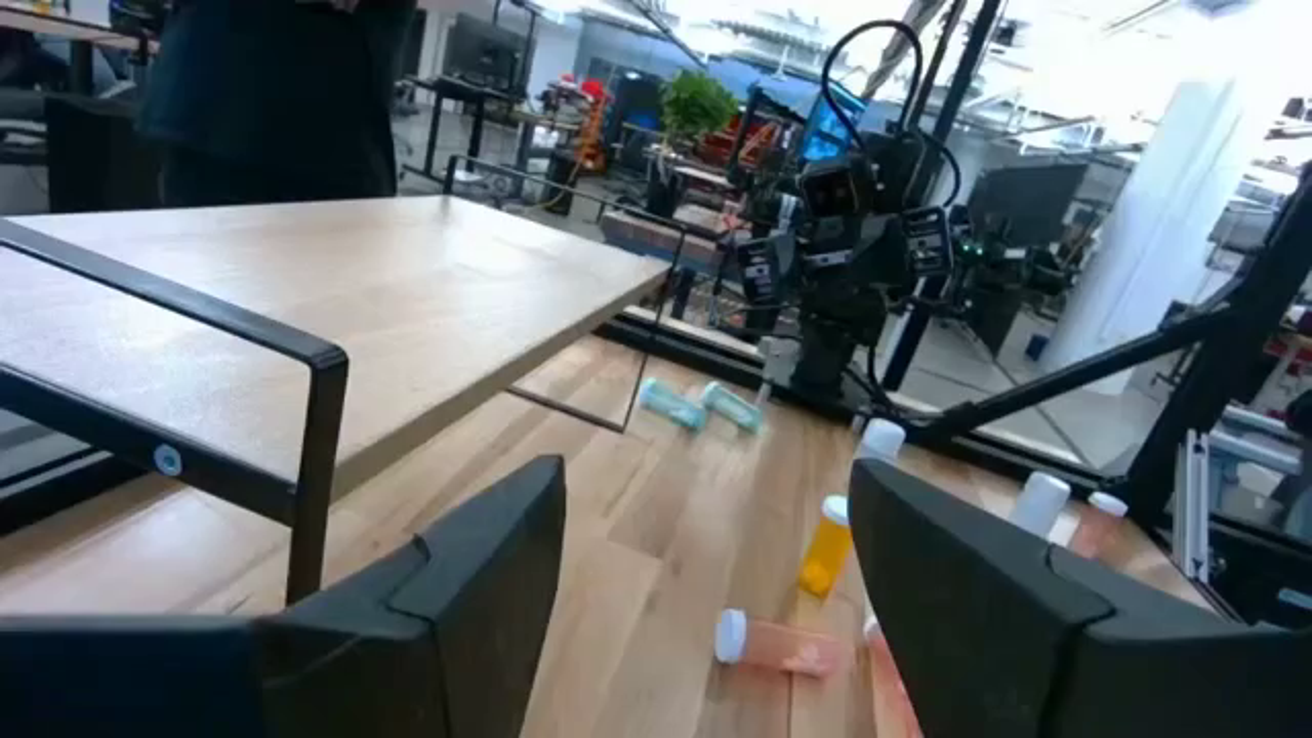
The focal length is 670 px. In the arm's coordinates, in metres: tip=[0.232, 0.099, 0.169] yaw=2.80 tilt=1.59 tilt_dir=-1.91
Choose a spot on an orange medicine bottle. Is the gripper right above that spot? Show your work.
Orange medicine bottle: at (831, 540)
Spot straight below the gripper: below the picture
Gap right in the picture ≈ 0.141 m
Gap up in the picture ≈ 0.262 m
Picture right, in the arm's axes = (cos(yaw), sin(yaw)) = (cos(2.80), sin(2.80)) = (-0.942, 0.335)
Picture up, in the arm's axes = (-sin(yaw), cos(yaw)) = (-0.335, -0.942)
Move = gap right × picture right + gap up × picture up = 0.141 × (-0.942, 0.335) + 0.262 × (-0.335, -0.942) = (-0.221, -0.200) m
Goal = tip + move = (0.232, 0.099) + (-0.221, -0.200) = (0.011, -0.101) m
Length of the move = √((-0.221)² + (-0.200)²) = 0.298 m
Lined up (within 0.02 m)? 0.298 ≥ 0.02, so no
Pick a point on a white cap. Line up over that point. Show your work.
White cap: at (730, 628)
Spot straight below the gripper: below the picture
Gap right in the picture ≈ 0.074 m
Gap up in the picture ≈ 0.184 m
Picture right, in the arm's axes = (cos(yaw), sin(yaw)) = (cos(2.80), sin(2.80)) = (-0.942, 0.335)
Picture up, in the arm's axes = (-sin(yaw), cos(yaw)) = (-0.335, -0.942)
Move = gap right × picture right + gap up × picture up = 0.074 × (-0.942, 0.335) + 0.184 × (-0.335, -0.942) = (-0.131, -0.149) m
Goal = tip + move = (0.232, 0.099) + (-0.131, -0.149) = (0.101, -0.050) m
Length of the move = √((-0.131)² + (-0.149)²) = 0.198 m
Already lined up (within 0.02 m)? 0.198 ≥ 0.02, so no
